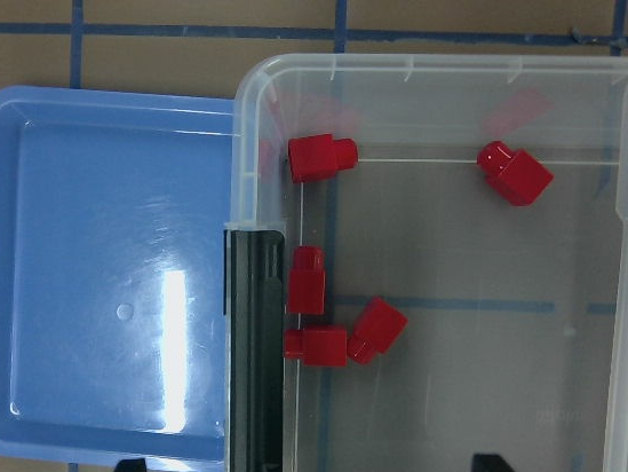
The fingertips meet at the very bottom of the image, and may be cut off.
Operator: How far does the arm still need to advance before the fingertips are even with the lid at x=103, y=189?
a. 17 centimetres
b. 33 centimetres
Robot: b. 33 centimetres
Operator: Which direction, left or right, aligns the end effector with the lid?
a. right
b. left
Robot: b. left
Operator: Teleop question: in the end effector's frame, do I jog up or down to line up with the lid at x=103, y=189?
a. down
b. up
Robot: b. up
